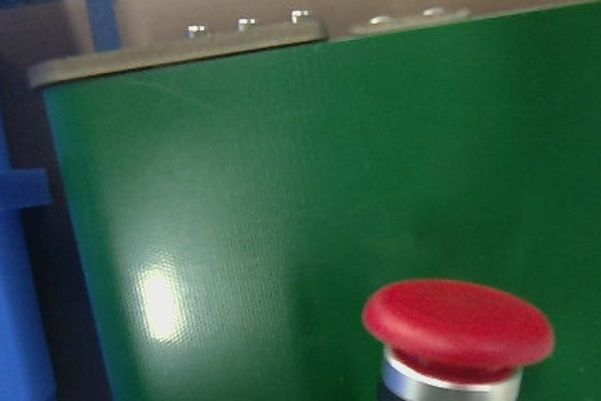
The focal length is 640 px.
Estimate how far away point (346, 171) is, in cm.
17.2
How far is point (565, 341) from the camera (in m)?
0.18
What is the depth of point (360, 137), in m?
0.17
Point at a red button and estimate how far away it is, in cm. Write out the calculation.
Location: (455, 331)
Edges: (364, 313), (551, 350)
Size in the image = sqrt((551 - 364)^2 + (350 - 313)^2) = 191 px
Real size ≈ 4.2 cm
Distance = focal length * real size / size in the image = 640 * 4.2 / 191 = 14.1 cm
